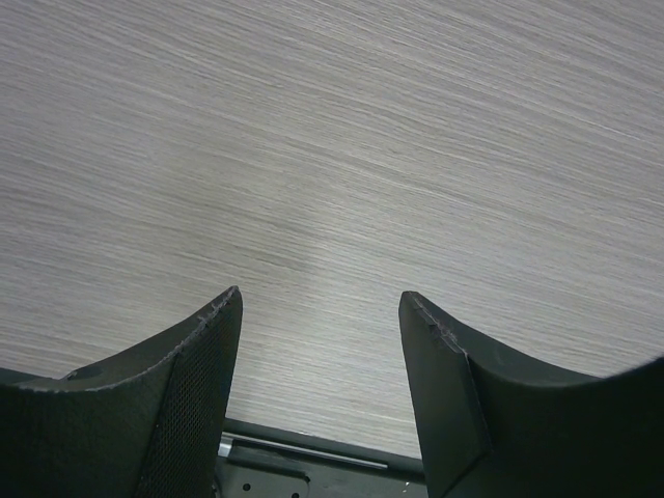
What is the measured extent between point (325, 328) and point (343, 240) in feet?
0.242

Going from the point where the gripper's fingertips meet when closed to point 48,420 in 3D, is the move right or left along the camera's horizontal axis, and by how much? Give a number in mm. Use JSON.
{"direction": "left", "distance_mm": 30}

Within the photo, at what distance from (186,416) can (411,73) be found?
327 millimetres

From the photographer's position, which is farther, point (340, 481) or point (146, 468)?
point (340, 481)

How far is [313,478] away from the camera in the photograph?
337 mm

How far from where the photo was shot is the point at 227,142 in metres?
0.320

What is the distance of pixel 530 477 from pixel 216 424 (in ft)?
0.273

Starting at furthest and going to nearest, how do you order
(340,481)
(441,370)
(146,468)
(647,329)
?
(647,329) > (340,481) > (441,370) > (146,468)

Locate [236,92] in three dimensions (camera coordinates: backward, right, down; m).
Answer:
(-0.320, -0.076, -0.125)

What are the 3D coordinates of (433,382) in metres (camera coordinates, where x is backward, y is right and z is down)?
(-0.106, 0.026, 0.034)

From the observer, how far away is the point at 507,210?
35.5cm

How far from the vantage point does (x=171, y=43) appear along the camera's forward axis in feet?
1.023

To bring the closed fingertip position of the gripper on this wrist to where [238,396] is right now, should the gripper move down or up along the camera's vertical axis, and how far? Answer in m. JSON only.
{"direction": "down", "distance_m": 0.099}

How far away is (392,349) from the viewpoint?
0.344 meters

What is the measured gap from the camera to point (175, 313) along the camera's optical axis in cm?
31.7

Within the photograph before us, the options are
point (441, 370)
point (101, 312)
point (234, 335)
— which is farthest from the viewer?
point (101, 312)

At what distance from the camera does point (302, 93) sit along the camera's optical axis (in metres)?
0.327

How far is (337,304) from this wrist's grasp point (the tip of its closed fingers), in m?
0.188

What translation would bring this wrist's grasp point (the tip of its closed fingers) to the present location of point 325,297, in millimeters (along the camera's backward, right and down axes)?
(-185, -3, 19)

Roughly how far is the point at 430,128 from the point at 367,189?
75 mm

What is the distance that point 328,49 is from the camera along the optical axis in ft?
1.081

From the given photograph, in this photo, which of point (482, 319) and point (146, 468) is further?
point (482, 319)

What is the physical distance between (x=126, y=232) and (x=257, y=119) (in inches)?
5.30

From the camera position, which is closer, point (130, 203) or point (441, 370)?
point (441, 370)

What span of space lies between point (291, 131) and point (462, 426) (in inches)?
11.14

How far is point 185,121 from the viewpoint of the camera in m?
0.315

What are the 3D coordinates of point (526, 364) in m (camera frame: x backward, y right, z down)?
(-0.081, 0.039, 0.023)
